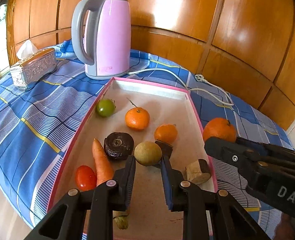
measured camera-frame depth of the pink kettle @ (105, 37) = 0.251 m
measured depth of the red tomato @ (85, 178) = 0.115 m
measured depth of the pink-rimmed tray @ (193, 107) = 0.247 m
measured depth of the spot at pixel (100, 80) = 0.324 m
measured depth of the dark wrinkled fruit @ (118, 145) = 0.156 m
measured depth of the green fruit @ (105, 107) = 0.204 m
